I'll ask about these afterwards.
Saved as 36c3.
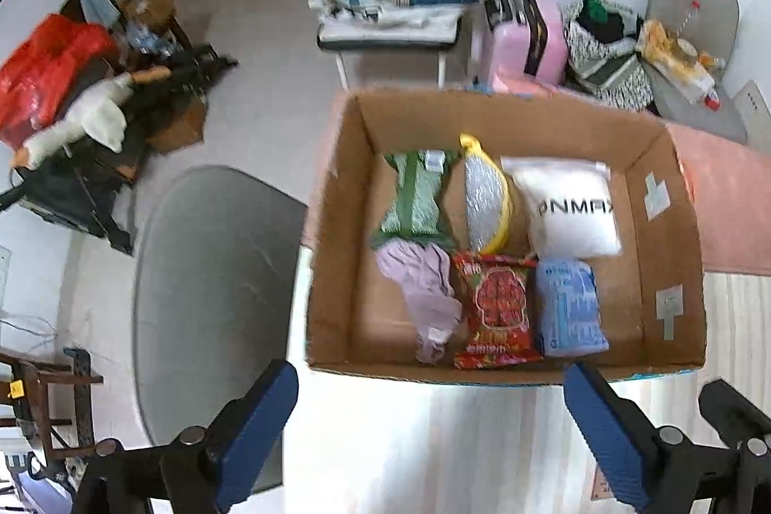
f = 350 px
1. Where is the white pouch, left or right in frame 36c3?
right
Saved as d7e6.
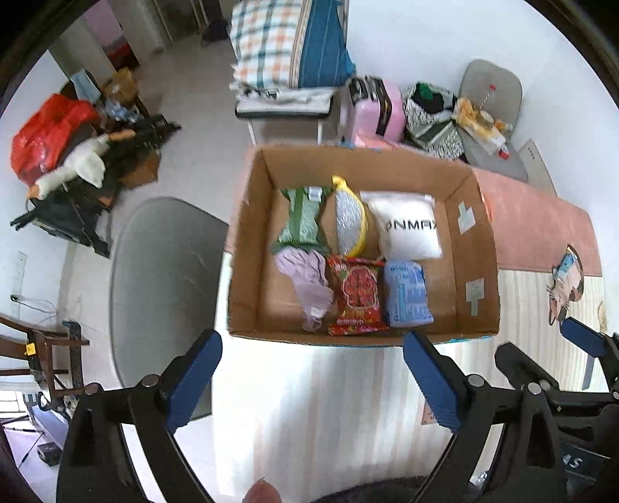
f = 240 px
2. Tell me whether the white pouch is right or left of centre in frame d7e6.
right
